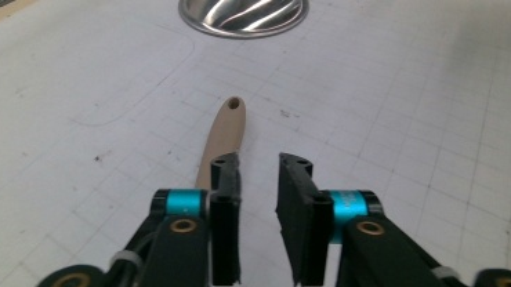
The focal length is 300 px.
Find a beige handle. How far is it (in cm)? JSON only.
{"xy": [228, 127], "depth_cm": 21.7}
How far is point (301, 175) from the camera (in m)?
0.090
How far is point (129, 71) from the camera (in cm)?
27.9
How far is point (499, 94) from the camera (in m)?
0.250
